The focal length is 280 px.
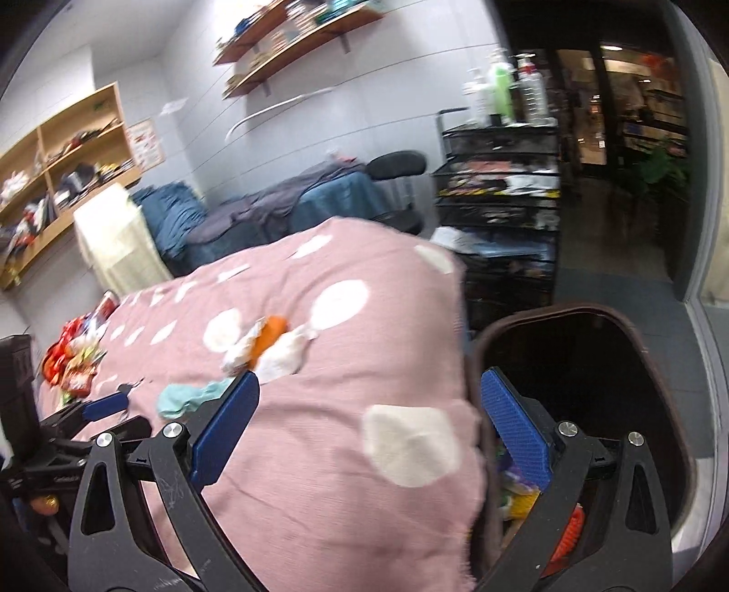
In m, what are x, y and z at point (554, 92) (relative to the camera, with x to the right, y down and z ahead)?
(1.928, -2.108, 1.864)

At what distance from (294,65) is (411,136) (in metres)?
0.884

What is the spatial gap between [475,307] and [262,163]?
180.0cm

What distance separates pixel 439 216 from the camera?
0.710 m

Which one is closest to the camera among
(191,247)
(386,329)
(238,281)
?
(386,329)

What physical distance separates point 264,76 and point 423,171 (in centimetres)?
122.3

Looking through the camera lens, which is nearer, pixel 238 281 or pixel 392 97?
pixel 238 281

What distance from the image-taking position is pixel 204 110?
5.939ft

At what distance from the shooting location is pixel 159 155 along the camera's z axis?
210.3cm

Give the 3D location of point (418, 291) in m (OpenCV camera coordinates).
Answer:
(0.054, -0.003, 0.311)

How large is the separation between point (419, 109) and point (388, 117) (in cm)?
17.5

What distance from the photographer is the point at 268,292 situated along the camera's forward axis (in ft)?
1.245

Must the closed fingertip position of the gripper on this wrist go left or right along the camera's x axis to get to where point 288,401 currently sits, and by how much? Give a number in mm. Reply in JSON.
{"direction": "left", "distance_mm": 61}

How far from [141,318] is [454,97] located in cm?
143.5

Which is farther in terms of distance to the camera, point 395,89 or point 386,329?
point 395,89

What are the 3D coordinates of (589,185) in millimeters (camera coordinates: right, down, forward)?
(2656, -1318, 2414)

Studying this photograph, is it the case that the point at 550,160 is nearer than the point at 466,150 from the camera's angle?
Yes

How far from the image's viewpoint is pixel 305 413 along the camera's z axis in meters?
0.181

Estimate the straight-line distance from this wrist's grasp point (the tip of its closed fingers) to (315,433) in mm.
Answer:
76

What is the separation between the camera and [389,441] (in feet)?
0.520

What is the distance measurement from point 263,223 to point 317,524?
3.509 ft

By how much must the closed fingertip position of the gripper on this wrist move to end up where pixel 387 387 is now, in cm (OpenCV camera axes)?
(1.2, 3.4, 7.5)

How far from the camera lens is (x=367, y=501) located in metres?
0.132

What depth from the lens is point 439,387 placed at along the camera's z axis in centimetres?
23.6

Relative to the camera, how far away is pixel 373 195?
1.323m

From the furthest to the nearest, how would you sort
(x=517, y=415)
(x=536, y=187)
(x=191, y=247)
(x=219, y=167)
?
(x=219, y=167)
(x=191, y=247)
(x=536, y=187)
(x=517, y=415)

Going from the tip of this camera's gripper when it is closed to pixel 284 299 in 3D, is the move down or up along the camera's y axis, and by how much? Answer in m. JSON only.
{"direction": "up", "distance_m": 0.030}
